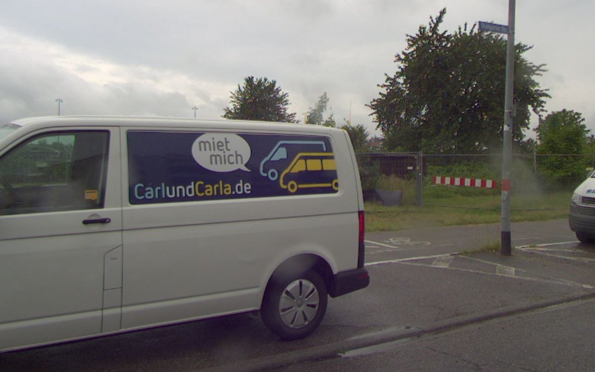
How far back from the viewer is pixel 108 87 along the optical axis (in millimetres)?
4007

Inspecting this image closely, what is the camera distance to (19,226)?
361cm

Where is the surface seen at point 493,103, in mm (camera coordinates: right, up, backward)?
(13067, 5337, -35059)

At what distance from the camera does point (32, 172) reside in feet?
12.3

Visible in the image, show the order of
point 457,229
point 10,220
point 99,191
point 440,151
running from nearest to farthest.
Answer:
point 10,220
point 99,191
point 457,229
point 440,151

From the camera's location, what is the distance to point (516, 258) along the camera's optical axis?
855 centimetres

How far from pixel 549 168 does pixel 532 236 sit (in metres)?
21.1

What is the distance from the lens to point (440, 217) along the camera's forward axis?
13.3 m

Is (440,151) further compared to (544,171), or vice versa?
(440,151)

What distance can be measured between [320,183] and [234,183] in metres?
0.87

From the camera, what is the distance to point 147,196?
4.12 m

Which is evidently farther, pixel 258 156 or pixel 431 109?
pixel 431 109

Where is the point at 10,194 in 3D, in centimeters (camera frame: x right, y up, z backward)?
(-198, -5, -354)

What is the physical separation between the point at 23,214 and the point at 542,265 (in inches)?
288

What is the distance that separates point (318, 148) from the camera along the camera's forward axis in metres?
5.09

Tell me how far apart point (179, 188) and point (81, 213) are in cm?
77

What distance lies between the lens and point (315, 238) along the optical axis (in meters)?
4.95

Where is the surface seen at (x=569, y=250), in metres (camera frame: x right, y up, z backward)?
(4.79, -1.08, -9.45)

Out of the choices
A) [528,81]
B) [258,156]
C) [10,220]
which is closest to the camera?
[10,220]

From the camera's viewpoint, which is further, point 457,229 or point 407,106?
point 407,106

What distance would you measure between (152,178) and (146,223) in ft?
1.14

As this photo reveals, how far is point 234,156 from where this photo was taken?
4522 mm

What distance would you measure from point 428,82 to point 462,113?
3.45 metres
